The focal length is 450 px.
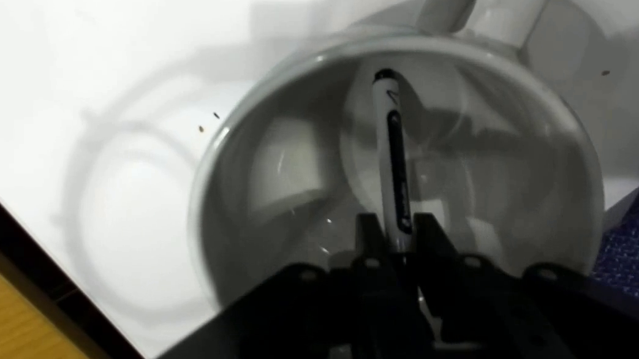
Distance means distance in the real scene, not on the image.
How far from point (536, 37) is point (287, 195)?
0.127m

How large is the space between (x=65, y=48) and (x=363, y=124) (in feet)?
0.449

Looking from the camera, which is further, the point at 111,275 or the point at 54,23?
the point at 111,275

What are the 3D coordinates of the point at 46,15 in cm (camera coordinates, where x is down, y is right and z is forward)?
(-7.1, -11.8, 19.4)

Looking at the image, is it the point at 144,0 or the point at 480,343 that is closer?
the point at 480,343

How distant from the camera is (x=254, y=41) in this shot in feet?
0.647

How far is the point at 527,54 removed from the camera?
198 mm

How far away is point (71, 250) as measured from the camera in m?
0.245

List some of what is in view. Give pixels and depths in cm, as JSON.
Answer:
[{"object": "white marker", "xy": [397, 156], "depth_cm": 16.1}]

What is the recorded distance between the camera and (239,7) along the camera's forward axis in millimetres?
192

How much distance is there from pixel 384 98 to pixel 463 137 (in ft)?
0.177

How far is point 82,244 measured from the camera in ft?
0.797

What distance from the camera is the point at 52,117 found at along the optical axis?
0.214 meters

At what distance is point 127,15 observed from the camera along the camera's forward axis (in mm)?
194

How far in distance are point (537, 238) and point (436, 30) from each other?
94 mm

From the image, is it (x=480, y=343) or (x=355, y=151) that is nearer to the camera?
(x=480, y=343)

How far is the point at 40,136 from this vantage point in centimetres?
21.8

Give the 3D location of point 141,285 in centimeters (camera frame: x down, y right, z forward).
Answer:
(6.1, -10.2, 25.4)
